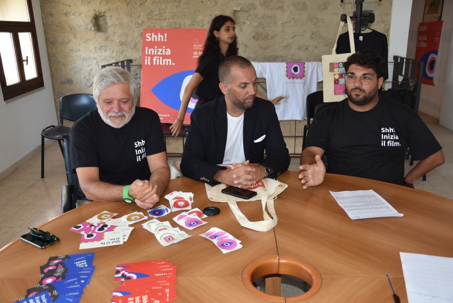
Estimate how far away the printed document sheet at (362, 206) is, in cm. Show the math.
Endpoints: (329, 191), (403, 215)
Actual span: about 36.8 cm
Span in pixels = sqrt((403 - 329)^2 + (215 - 191)^2) = 78 px
Focal length: about 370 px
Depth = focal length * actual span / span in pixels = 370 * 36.8 / 78 = 174.6 cm
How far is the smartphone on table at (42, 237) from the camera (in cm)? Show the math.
Endpoints: (28, 228), (58, 241)
Actual span: about 13.1 cm
Span in pixels = sqrt((58 - 28)^2 + (241 - 228)^2) = 33 px
Depth = focal length * actual span / span in pixels = 370 * 13.1 / 33 = 146.9 cm
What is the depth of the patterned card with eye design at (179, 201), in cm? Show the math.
Endpoints: (164, 197), (193, 197)
Actual span: about 14.1 cm
Span in pixels = 193 - 164 = 29 px
Depth = focal length * actual span / span in pixels = 370 * 14.1 / 29 = 179.9 cm
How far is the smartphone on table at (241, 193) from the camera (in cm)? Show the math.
Endpoints: (222, 189), (254, 196)
Actual span: about 17.1 cm
Span in pixels = sqrt((254 - 222)^2 + (196 - 189)^2) = 33 px
Depth = focal length * actual span / span in pixels = 370 * 17.1 / 33 = 191.7 cm
